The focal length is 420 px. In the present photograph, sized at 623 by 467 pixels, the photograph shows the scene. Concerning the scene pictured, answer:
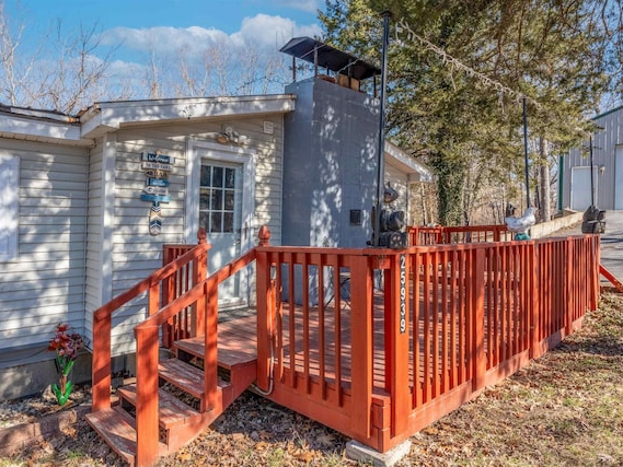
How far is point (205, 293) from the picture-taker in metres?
3.08

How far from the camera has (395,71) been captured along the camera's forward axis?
10862 mm

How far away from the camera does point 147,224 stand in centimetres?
478

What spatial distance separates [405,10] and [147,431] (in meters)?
5.60

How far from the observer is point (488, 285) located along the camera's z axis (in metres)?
3.59

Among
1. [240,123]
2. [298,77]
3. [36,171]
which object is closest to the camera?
[36,171]

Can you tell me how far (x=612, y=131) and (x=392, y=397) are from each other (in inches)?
740

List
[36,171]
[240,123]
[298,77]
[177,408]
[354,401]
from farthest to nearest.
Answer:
[298,77] → [240,123] → [36,171] → [177,408] → [354,401]

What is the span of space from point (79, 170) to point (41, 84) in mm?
10547

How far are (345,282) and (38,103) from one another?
1233 centimetres

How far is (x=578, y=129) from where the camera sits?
9469mm

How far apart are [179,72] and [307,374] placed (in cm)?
1630

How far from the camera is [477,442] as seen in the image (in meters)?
2.75

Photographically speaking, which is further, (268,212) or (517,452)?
(268,212)

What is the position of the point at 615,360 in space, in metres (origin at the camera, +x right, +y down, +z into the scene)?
(3.06, 1.28, 4.24)

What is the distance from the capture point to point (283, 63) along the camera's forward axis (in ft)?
57.5

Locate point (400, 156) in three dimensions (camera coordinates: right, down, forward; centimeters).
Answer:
(169, -146, 804)

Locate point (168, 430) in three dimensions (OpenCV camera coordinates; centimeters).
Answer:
(-96, 132, 282)

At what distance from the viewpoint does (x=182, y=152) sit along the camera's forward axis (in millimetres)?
5037

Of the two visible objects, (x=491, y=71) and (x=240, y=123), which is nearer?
(x=240, y=123)

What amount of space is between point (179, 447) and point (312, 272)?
10.6 ft

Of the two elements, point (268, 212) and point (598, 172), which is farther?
point (598, 172)

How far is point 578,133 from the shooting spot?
34.9 ft
